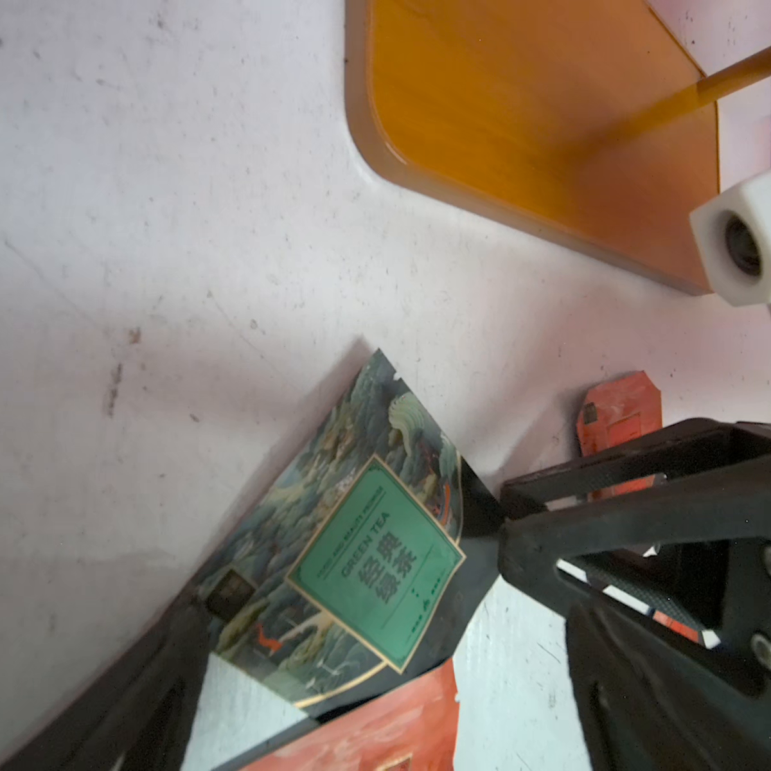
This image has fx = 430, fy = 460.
Tell me how much farther the gripper must advance to line up with the green tea bag at (369,555). Use centimetres. Just the number.
2.3
How far to the side of the end effector does the green tea bag at (369,555) lie? Use centimetres. Just the number. Count right as positive.
-0.5
